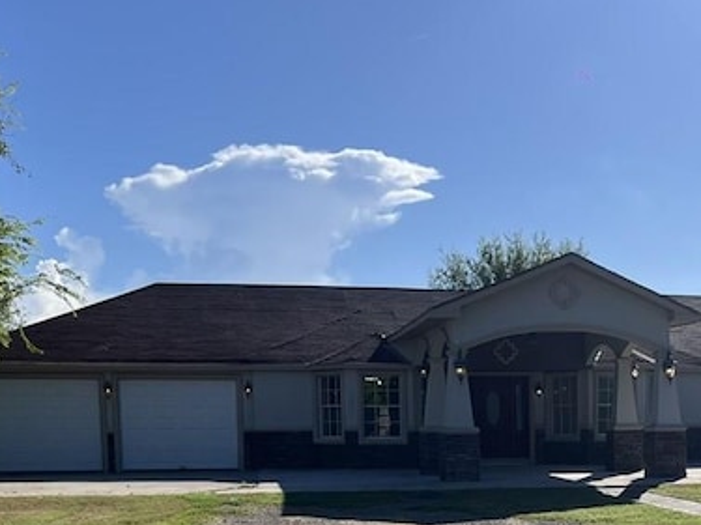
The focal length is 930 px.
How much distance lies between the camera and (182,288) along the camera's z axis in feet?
76.7

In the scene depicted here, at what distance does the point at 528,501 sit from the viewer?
13133 millimetres

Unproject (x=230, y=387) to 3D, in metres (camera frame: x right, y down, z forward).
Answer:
(-2.50, 2.63, 19.69)

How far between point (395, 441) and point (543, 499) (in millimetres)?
6526

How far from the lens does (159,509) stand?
12702 mm

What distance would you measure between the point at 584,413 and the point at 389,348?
440 centimetres

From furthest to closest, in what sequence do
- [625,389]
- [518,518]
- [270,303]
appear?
[270,303] → [625,389] → [518,518]

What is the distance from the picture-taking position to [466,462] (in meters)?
15.9

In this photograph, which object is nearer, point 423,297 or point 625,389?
point 625,389

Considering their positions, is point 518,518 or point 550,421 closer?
point 518,518

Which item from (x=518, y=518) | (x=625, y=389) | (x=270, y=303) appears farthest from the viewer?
(x=270, y=303)

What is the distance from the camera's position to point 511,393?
20.1 meters

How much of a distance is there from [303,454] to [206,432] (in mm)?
2076

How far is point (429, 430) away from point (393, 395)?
8.84ft

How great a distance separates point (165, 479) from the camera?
57.2 feet

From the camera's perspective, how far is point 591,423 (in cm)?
1929

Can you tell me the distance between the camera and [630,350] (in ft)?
59.2

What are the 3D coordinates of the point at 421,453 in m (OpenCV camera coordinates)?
(1.37, 3.67, 17.78)

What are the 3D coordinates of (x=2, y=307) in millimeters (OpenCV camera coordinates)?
(-5580, 724, 15370)

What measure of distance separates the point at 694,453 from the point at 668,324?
5.28m

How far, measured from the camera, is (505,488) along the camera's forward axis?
14.9 meters

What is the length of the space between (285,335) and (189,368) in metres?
2.66

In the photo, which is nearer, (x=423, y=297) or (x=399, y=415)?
(x=399, y=415)
